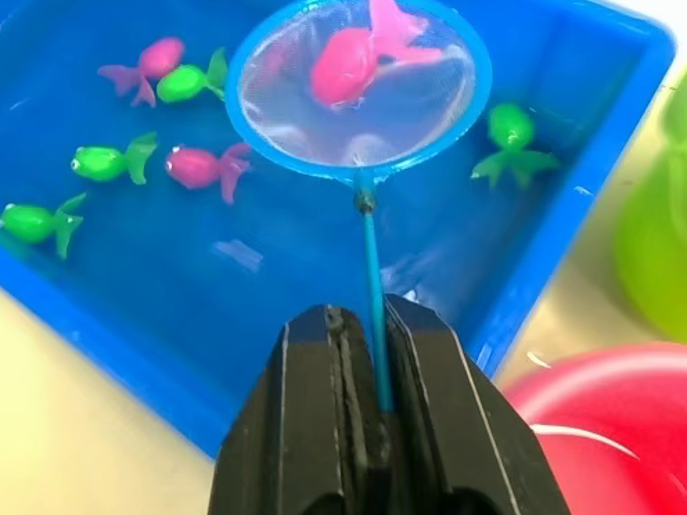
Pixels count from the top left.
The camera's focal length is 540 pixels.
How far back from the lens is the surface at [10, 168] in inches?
9.6
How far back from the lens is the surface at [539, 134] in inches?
8.8
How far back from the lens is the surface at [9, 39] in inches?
10.4
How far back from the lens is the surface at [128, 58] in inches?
10.3
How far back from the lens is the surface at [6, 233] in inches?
8.9
